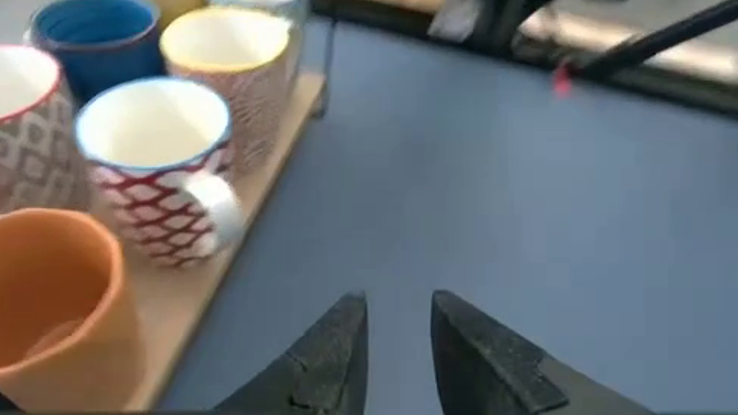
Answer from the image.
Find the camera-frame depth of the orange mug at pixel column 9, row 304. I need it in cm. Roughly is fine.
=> 24
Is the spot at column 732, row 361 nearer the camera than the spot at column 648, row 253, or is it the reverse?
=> spot at column 732, row 361
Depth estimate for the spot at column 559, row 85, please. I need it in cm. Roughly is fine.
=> 64
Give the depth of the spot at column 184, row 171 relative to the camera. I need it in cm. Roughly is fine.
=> 26
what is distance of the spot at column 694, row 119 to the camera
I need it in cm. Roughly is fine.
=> 62
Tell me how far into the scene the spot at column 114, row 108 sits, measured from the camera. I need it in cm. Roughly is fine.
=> 28
